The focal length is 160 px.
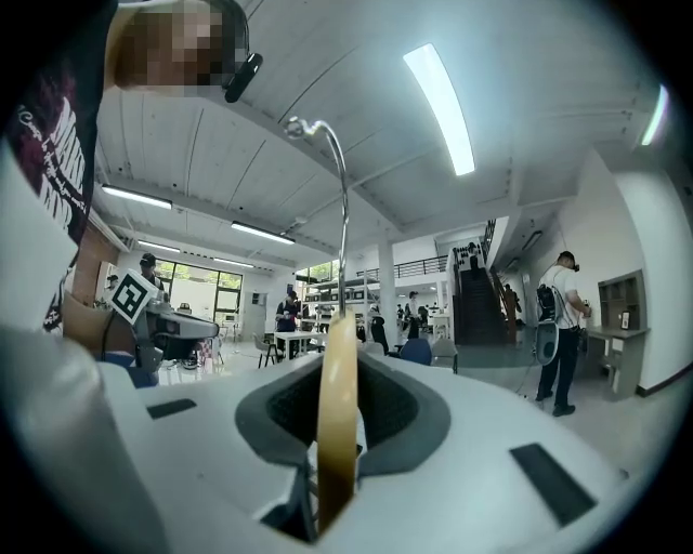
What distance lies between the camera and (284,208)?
2539mm

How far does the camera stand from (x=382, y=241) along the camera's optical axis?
10.819ft

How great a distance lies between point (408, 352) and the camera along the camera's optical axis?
2072mm

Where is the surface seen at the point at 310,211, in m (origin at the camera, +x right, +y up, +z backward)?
(-0.611, 1.096, -2.671)

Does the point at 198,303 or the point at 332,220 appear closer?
the point at 332,220

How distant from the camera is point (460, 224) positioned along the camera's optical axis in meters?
2.39

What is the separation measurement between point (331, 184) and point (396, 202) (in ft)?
3.48

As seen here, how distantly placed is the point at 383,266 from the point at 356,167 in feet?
6.37

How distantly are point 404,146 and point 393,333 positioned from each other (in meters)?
2.89

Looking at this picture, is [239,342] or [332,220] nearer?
[332,220]

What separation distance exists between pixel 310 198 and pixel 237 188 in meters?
1.10

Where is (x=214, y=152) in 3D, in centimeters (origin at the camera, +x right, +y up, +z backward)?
(-149.8, 141.4, -130.2)

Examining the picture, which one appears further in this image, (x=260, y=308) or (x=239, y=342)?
(x=260, y=308)

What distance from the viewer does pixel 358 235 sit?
3576 millimetres

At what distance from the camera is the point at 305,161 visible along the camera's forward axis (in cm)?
147.8

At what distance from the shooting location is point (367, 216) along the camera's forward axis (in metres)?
2.83

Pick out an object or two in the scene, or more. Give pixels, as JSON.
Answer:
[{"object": "pale wooden clothes hanger", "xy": [336, 433]}]

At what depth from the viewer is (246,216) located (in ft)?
8.66
